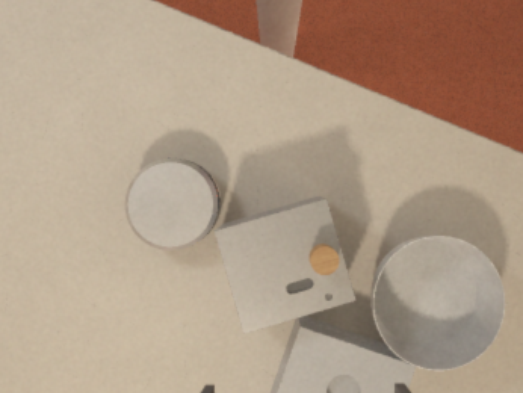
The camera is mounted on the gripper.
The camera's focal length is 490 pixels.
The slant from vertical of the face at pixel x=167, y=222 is 90 degrees.
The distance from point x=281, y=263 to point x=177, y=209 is 111 mm.
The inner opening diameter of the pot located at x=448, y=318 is 118 mm.
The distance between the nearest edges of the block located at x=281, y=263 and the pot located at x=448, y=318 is 20 mm.
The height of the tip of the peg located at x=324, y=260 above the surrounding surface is 18 mm.
